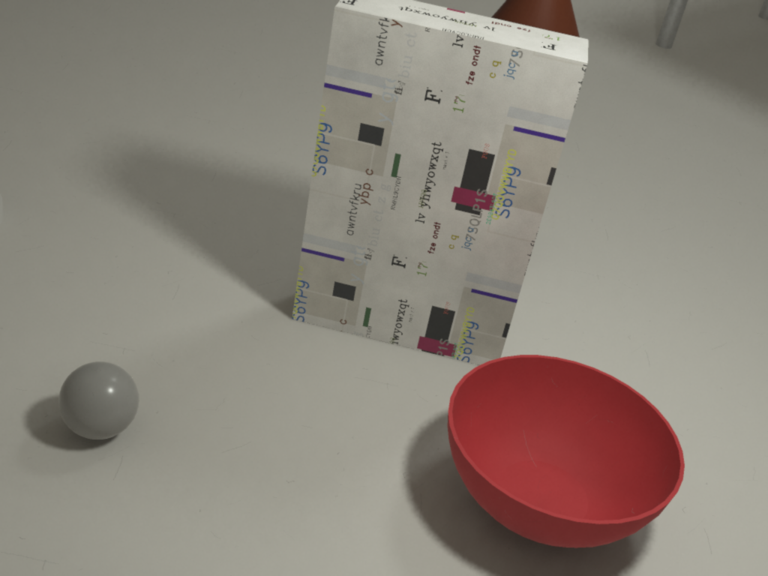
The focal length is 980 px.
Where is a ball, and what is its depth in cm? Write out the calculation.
Location: (98, 400)
Edges: (58, 400), (138, 400)
Span in the image = 138 − 58 = 80 px
Real span ≈ 5.5 cm
Distance = focal length × real span ÷ span in the image = 980 × 5.5 ÷ 80 = 67.4 cm
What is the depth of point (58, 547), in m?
0.642
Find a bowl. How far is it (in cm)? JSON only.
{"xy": [562, 450], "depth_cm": 78.6}
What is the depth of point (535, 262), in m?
1.033
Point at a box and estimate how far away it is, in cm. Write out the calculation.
Location: (432, 173)
Edges: (392, 343), (466, 12)
Span in the image = √((466 − 392)² + (343 − 12)²) = 339 px
Real span ≈ 29.4 cm
Distance = focal length × real span ÷ span in the image = 980 × 29.4 ÷ 339 = 85.0 cm
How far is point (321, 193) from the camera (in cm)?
80.7
